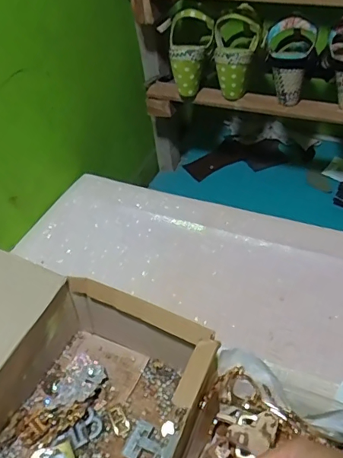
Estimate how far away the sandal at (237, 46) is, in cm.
78.0
